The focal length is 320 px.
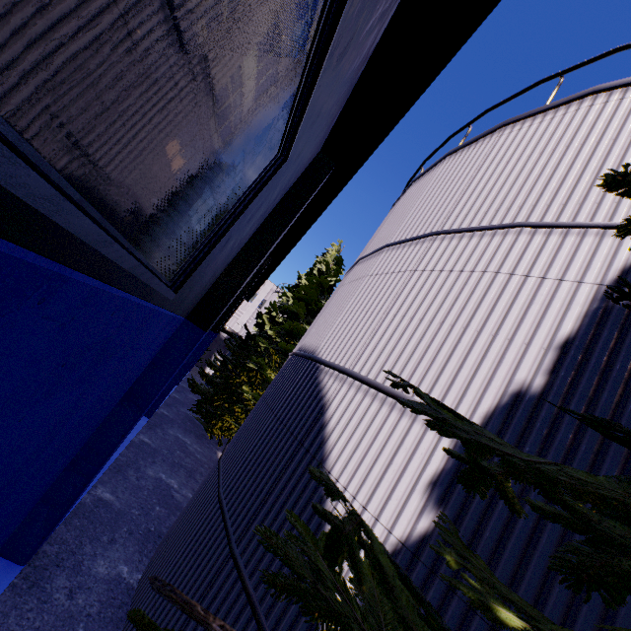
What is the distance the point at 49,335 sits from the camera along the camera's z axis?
1.83 meters

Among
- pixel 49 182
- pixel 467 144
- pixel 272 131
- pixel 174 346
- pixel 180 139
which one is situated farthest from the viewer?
pixel 467 144

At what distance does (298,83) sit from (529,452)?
4.34 meters

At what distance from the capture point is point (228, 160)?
2893mm

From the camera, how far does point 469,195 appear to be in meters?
5.93

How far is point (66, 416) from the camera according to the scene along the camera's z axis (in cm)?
340

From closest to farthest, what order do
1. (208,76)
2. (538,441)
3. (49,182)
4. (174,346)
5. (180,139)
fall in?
1. (49,182)
2. (208,76)
3. (180,139)
4. (538,441)
5. (174,346)

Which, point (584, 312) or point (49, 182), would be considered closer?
point (49, 182)

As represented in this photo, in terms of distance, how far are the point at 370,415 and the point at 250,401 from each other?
618 inches

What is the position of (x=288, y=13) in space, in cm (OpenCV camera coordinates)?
(-18, -196, 205)

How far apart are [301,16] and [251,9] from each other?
78cm

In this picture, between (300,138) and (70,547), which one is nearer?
(300,138)

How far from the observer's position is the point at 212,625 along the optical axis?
704 millimetres

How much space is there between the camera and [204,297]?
21.7 ft

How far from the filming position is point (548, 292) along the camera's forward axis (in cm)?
388

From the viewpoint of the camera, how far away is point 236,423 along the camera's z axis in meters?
17.7

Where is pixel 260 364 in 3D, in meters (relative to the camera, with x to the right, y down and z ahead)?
(-3.21, 2.86, 18.50)

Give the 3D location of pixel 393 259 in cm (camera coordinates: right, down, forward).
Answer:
(163, -116, 658)

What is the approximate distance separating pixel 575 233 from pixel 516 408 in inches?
99.5

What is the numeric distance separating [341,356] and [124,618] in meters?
6.32

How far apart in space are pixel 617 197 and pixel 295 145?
4285mm

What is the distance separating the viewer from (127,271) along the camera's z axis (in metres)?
2.21
